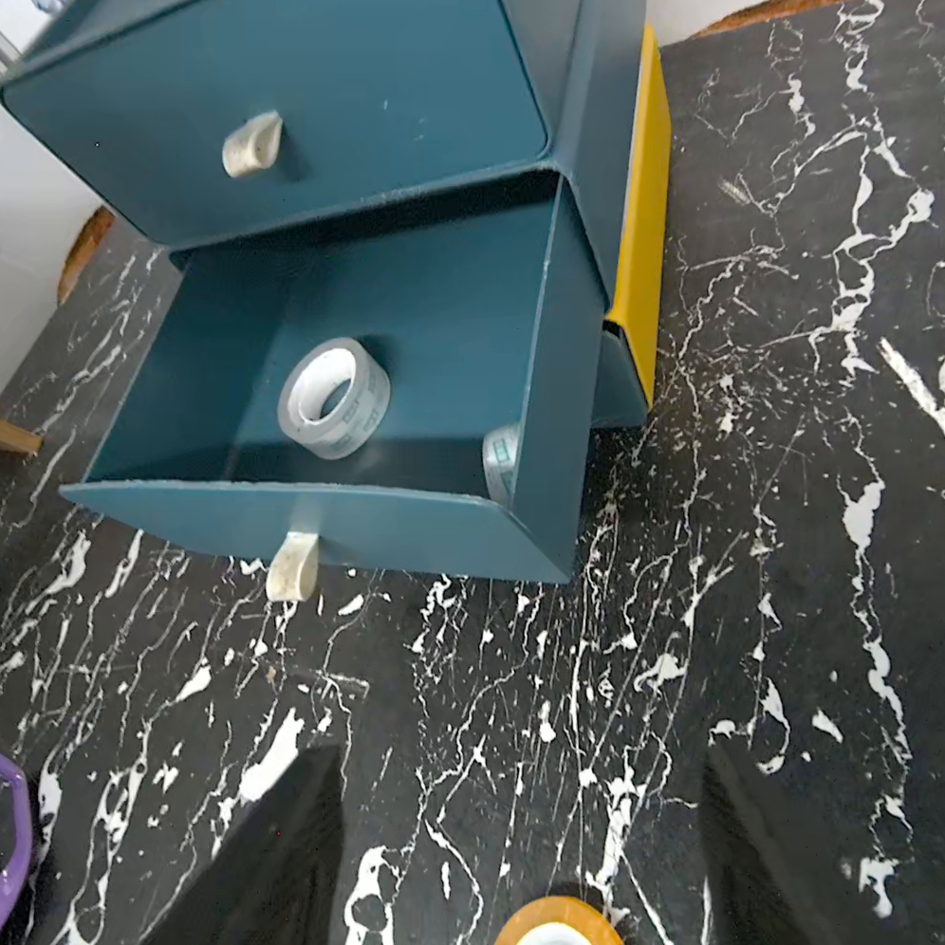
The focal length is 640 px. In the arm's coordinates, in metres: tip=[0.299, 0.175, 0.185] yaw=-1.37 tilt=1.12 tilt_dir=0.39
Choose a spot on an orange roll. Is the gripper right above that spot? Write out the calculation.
Orange roll: pixel (562, 939)
Where the gripper would land: (707, 851)
Error right in the image ≈ -0.054 m
Error up in the image ≈ -0.024 m
Image right, in the arm's axes = (cos(yaw), sin(yaw)) = (cos(-1.37), sin(-1.37)) = (0.199, -0.980)
Image up, in the arm's axes = (-sin(yaw), cos(yaw)) = (0.980, 0.199)
Move = error right × image right + error up × image up = -0.054 × (0.199, -0.980) + (-0.024) × (0.980, 0.199) = (-0.034, 0.048) m
Goal = tip + move = (0.299, 0.175) + (-0.034, 0.048) = (0.265, 0.223) m
Length of the move = √((-0.034)² + 0.048²) = 0.059 m
Lined up (within 0.02 m)? 0.059 ≥ 0.02, so no
